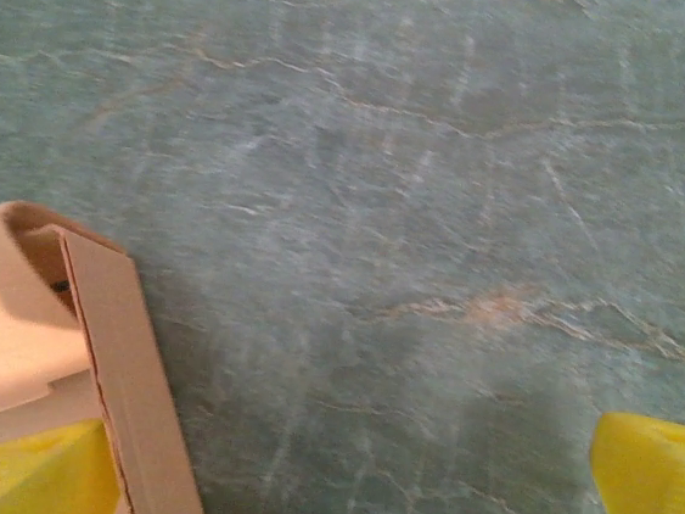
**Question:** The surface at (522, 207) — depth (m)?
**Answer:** Around 0.129 meters.

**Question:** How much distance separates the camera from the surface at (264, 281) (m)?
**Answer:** Around 0.129 meters.

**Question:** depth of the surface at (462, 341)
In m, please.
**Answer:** Around 0.124 meters.

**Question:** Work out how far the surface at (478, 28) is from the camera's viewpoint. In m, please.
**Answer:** Around 0.139 meters.

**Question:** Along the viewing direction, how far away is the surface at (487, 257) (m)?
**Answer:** Around 0.127 meters.

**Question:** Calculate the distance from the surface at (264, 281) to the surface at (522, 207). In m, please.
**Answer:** Around 0.073 meters.

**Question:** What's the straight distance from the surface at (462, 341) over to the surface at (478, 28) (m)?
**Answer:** Around 0.091 meters.

